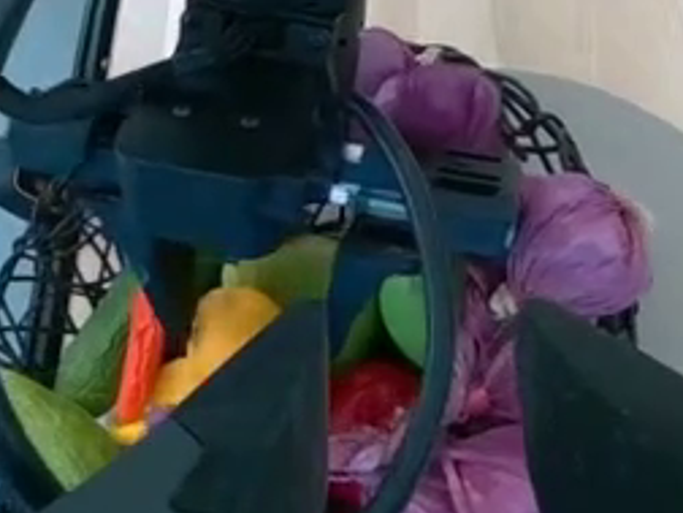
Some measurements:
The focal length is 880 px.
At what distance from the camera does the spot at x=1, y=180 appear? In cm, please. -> roughly 54.9 cm
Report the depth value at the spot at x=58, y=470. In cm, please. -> roughly 40.3 cm
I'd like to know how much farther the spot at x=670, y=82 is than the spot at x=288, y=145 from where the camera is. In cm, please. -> roughly 20.5 cm
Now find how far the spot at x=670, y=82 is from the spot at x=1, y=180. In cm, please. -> roughly 40.1 cm
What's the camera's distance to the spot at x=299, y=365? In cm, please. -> roughly 8.5 cm
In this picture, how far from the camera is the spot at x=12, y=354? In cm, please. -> roughly 56.0 cm
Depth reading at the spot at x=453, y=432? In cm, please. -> roughly 30.9 cm
